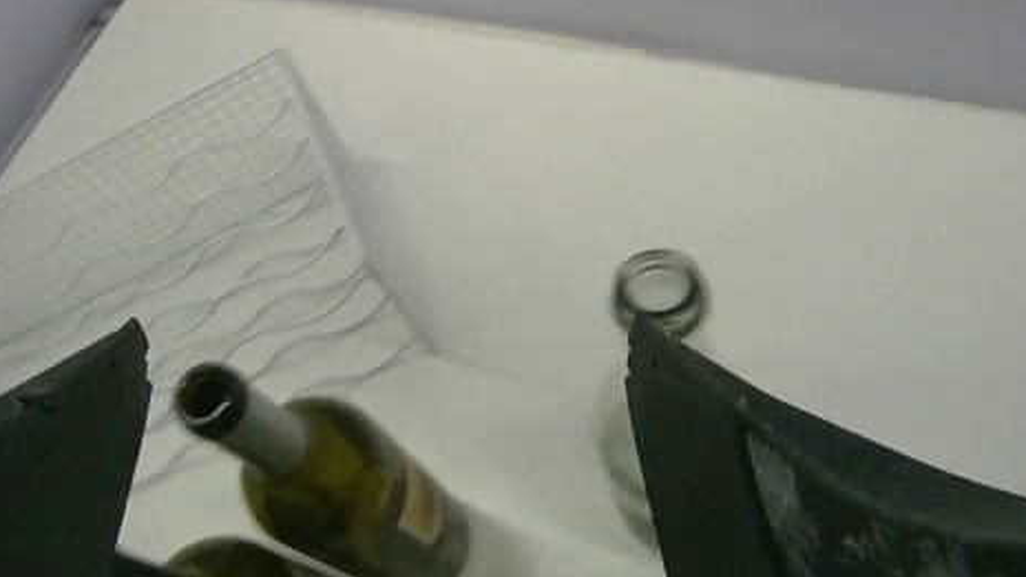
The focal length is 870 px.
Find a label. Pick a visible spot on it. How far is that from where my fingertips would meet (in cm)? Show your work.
Where the fingertips would meet: at (386, 345), depth ≈ 14.9 cm
Label: at (423, 511), depth ≈ 45.3 cm
Ahead = object depth - fingertip depth = 45.3 - 14.9 = 30.4 cm
Right of the fingertips ≈ 0.7 cm
Down from the fingertips ≈ 12.7 cm
Distance = √(ahead² + right² + down²) = √(30.4² + 0.7² + 12.7²) = 33.0 cm
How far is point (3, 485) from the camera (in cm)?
9.6
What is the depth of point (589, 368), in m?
0.59
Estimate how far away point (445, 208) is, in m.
0.69
